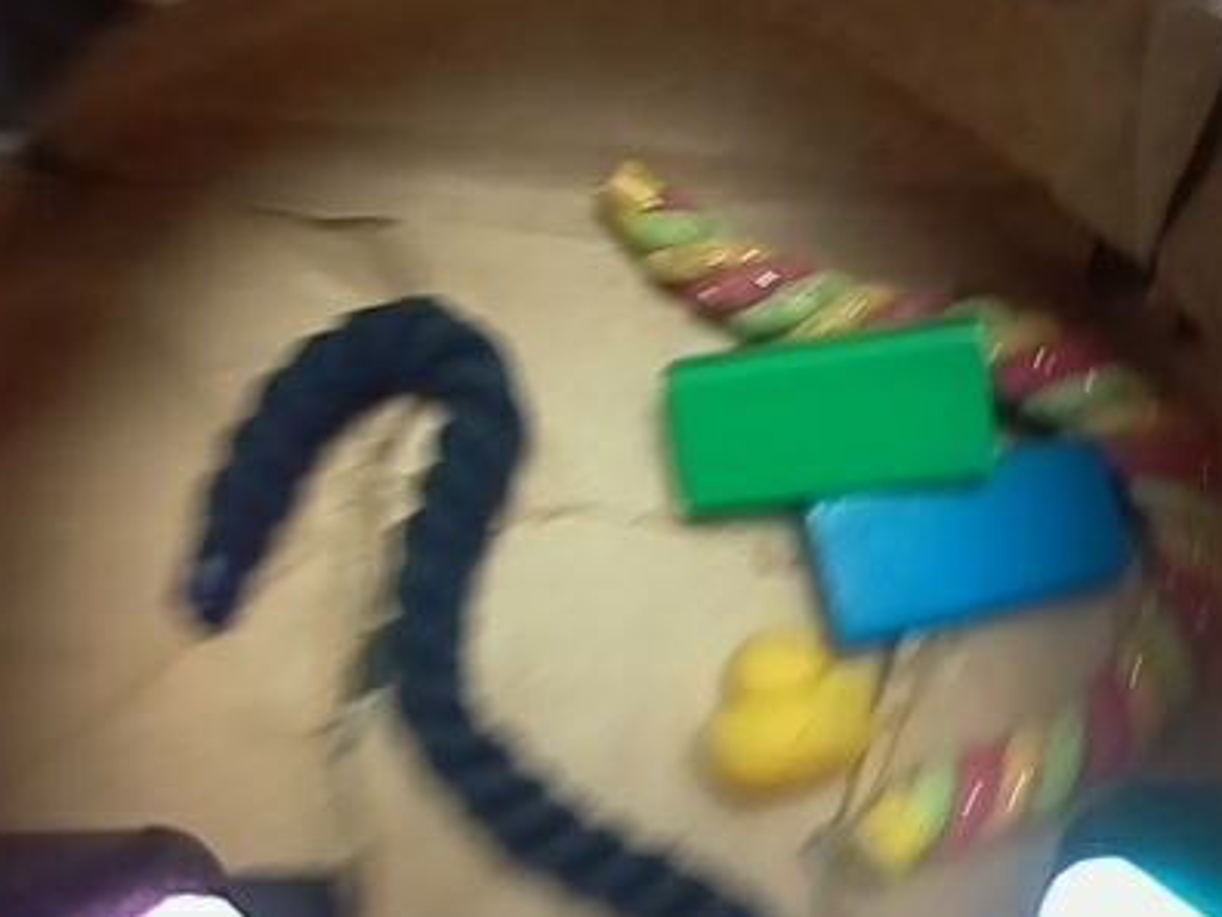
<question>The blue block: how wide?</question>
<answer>I'd say 2.8 centimeters.</answer>
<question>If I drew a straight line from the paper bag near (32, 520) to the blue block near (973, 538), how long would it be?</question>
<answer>About 20.6 centimeters.</answer>
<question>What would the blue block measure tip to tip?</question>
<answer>That's around 6.9 centimeters.</answer>
